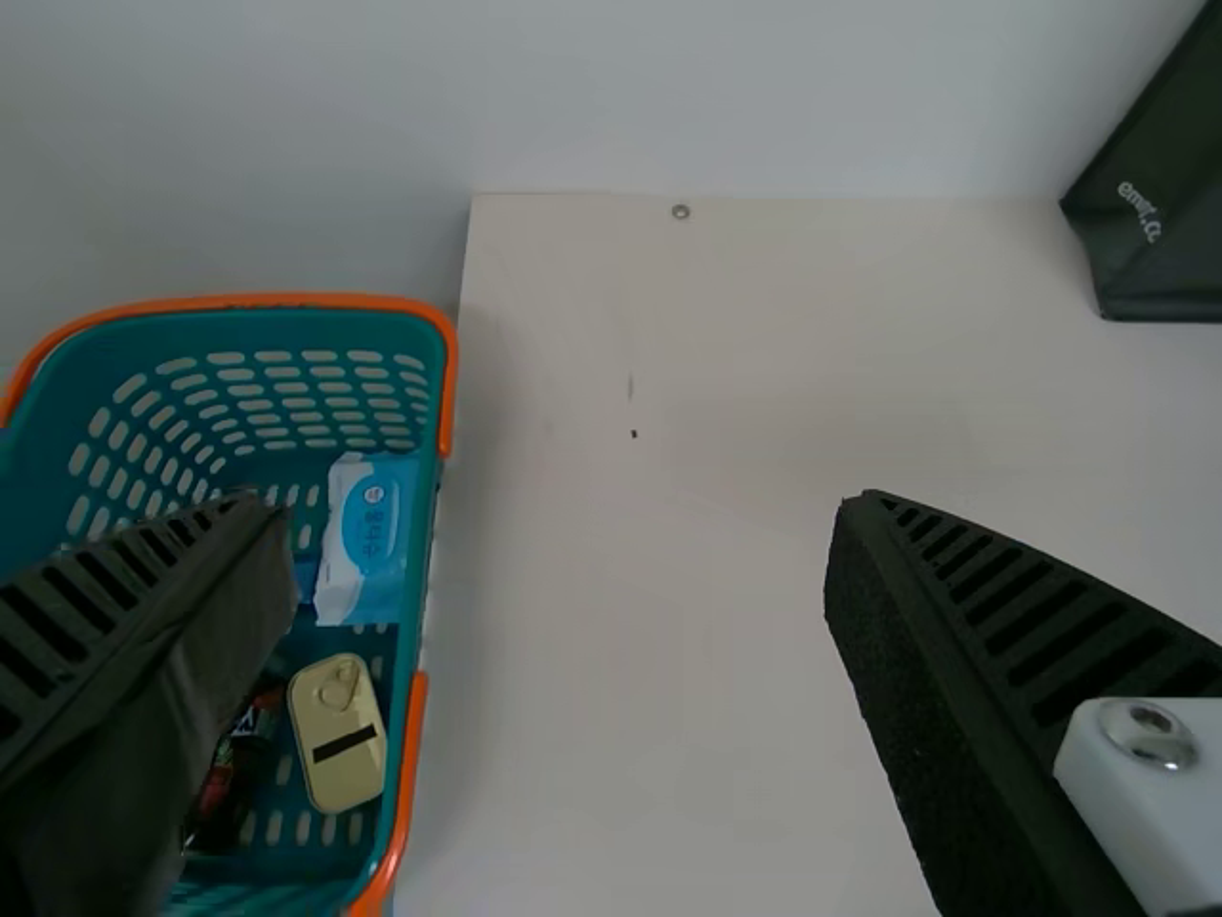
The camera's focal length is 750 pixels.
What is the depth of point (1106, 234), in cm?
55.7
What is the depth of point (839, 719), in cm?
42.3
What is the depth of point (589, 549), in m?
0.47
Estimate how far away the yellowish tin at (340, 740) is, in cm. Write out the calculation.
Physical size ≈ 9.9 cm
Opposite edges: (322, 661), (355, 806)
Size in pixels = √((355 − 322)² + (806 − 661)²) = 149 px
Depth = focal length × physical size ÷ size in pixels = 750 × 9.9 ÷ 149 = 49.8 cm
